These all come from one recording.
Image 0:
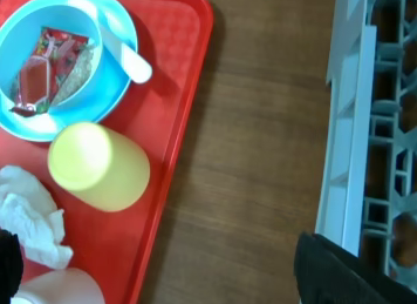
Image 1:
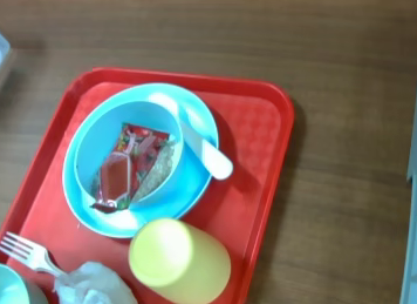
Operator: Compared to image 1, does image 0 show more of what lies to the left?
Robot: no
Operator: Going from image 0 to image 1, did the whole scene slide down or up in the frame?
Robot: down
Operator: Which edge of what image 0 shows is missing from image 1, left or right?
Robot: right
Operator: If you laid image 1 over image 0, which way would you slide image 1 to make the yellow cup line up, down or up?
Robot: up
